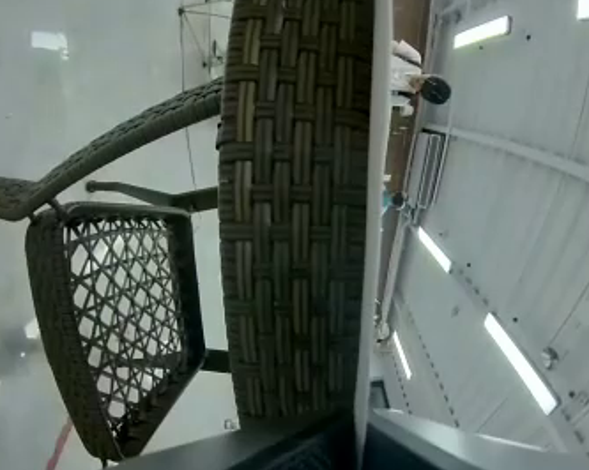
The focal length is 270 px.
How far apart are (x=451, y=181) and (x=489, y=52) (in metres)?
1.966

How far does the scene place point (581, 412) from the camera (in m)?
1.098

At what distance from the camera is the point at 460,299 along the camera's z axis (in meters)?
3.329

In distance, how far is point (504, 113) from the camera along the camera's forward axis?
2.471 metres

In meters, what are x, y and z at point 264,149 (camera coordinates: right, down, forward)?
(-0.010, -0.028, 0.088)

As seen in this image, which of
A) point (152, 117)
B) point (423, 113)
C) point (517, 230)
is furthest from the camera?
point (423, 113)

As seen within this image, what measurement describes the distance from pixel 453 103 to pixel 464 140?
0.710 m

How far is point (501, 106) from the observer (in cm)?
252.6

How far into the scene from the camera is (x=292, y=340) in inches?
3.65

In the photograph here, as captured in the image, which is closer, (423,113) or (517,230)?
(517,230)

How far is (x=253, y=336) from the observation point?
0.094 metres

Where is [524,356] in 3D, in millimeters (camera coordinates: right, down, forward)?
(2000, 1023, 1635)

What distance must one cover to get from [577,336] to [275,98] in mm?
2820

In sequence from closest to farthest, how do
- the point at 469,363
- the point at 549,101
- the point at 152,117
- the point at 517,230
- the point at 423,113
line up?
1. the point at 152,117
2. the point at 549,101
3. the point at 517,230
4. the point at 469,363
5. the point at 423,113

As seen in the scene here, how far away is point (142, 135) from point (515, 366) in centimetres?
284.3

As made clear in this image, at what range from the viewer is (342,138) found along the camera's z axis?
0.280 feet

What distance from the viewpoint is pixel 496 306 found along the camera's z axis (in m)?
2.545

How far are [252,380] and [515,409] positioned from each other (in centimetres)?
350.2

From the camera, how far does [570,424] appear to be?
1.149m

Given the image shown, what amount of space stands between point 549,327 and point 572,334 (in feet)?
0.907

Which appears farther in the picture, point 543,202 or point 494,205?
point 494,205

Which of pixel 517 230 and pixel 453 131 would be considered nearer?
pixel 517 230

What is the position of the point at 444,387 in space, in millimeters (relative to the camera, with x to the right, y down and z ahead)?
(2413, 2490, 3437)
